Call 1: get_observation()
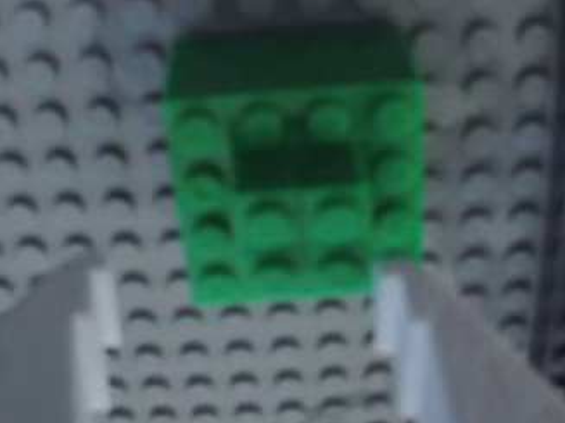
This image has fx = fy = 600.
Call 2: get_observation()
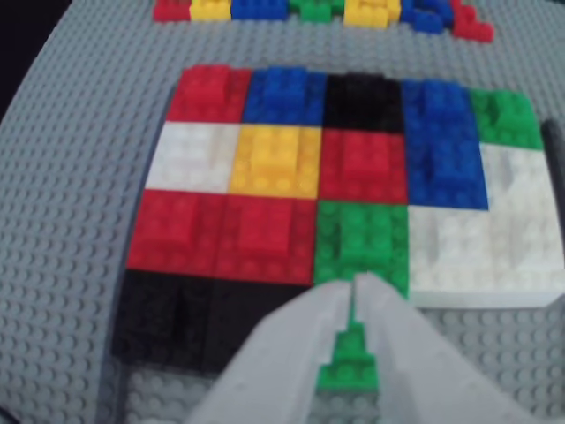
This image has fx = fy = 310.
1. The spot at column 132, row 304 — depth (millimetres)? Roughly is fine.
160
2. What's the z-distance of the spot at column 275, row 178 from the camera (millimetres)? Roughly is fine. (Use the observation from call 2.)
181
